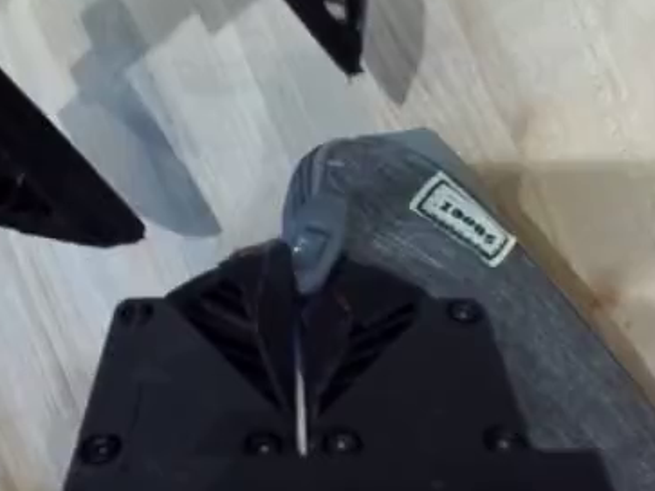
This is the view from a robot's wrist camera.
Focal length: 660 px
The vector from the small white label located at column 462, row 222 to the spot at column 293, row 331 has a length of 7.6 cm.
The small white label located at column 462, row 222 lies at roughly 21.7 cm from the camera.
Subtracting the depth of the spot at column 354, row 161 from that of the spot at column 540, row 103 gives 4.0 cm.
Measured from the camera, the farther of the spot at column 184, row 96 and the spot at column 156, row 412 is the spot at column 184, row 96.
